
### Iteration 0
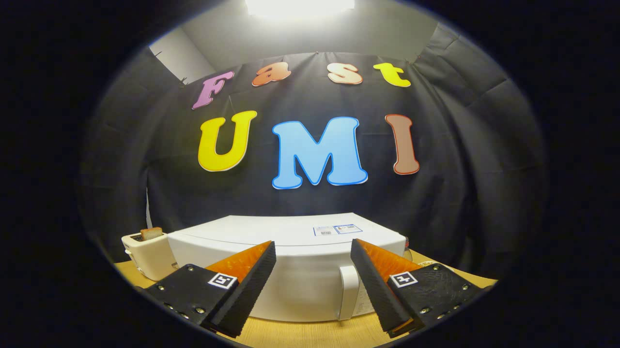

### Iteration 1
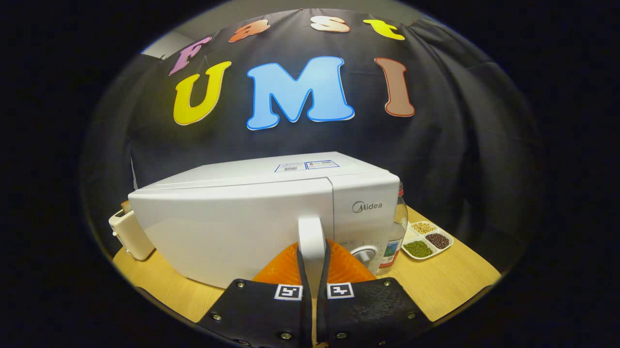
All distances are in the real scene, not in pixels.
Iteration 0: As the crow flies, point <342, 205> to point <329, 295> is 39 cm.
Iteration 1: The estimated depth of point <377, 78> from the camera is 42 cm.
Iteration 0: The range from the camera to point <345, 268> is 18 cm.
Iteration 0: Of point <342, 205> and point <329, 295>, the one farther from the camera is point <342, 205>.
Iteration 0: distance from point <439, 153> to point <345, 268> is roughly 72 cm
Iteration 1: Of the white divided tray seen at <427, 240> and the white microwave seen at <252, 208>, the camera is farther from the white divided tray.
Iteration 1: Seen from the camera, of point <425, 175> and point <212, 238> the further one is point <425, 175>.
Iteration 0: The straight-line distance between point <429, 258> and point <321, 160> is 60 cm.
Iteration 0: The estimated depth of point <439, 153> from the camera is 56 cm.
